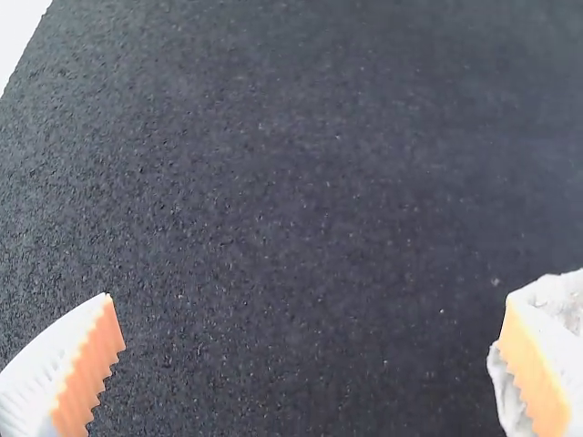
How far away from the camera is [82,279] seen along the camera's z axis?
205mm

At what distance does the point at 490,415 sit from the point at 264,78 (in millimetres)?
216

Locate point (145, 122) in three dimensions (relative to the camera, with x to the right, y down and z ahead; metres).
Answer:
(-0.090, -0.056, 0.249)

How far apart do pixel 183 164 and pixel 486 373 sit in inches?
7.05

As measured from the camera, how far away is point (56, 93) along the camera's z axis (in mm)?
250

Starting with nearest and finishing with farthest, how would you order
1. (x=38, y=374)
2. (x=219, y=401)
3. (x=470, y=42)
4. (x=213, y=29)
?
(x=38, y=374)
(x=219, y=401)
(x=213, y=29)
(x=470, y=42)

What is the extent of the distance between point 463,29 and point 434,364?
24.6 centimetres

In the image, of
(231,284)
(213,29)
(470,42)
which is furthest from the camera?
(470,42)

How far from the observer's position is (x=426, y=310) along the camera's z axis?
22.6cm

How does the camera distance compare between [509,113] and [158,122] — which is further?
[509,113]

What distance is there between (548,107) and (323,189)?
0.185 metres

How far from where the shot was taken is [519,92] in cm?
31.0

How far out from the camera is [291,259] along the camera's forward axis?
22.8 cm

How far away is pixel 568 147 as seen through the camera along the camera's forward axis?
11.62 inches

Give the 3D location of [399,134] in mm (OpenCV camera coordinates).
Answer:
(47, -52, 272)

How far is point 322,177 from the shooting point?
25.0 centimetres

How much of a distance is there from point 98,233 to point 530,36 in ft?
1.139

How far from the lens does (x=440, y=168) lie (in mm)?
265

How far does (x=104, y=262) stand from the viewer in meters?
0.211

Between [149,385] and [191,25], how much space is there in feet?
0.716

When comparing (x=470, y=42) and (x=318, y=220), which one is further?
(x=470, y=42)

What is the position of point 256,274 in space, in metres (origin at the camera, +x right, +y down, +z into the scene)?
(-0.026, 0.021, 0.221)
